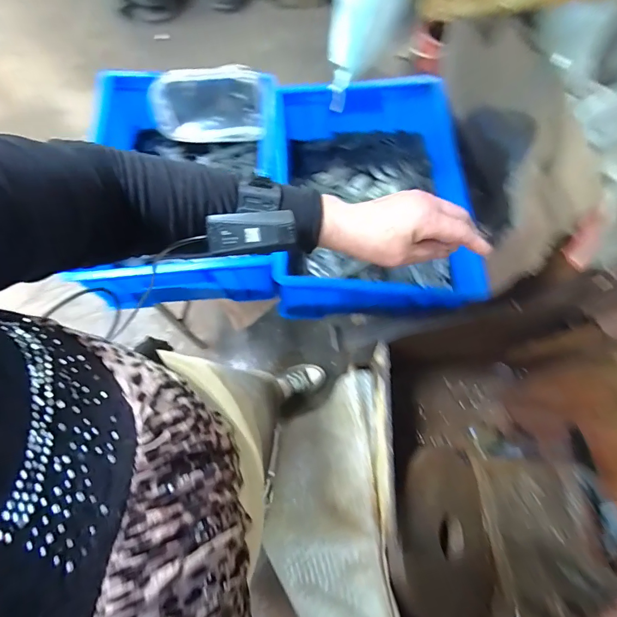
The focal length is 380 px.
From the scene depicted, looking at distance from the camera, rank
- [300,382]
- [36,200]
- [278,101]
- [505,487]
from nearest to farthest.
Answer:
1. [36,200]
2. [505,487]
3. [278,101]
4. [300,382]

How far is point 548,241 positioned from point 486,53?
27.7cm

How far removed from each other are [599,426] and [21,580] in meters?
0.49

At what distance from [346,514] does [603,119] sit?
1.798 ft

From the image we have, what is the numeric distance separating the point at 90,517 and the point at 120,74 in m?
0.74

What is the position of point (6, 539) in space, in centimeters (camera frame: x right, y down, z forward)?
(-11.7, 8.9, 14.6)

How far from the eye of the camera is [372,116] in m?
0.72

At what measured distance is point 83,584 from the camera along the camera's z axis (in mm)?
161

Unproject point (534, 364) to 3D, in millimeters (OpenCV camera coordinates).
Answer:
(303, 76, 505)

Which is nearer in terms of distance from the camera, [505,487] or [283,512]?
[505,487]

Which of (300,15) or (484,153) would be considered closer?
(484,153)

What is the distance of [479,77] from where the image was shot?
541 millimetres

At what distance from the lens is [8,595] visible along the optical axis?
0.14 metres

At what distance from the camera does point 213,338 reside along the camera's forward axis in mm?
1333

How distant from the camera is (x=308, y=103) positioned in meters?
0.70

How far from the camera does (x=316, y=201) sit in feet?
1.14

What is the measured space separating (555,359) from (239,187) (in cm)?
42.8

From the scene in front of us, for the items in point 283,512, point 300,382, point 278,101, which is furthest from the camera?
point 300,382

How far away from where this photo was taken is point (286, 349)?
1282mm

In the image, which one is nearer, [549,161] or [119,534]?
[119,534]

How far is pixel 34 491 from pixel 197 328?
1.18 meters

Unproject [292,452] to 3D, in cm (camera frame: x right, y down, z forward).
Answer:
(-2.5, 23.2, 61.1)

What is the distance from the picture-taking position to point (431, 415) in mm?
572
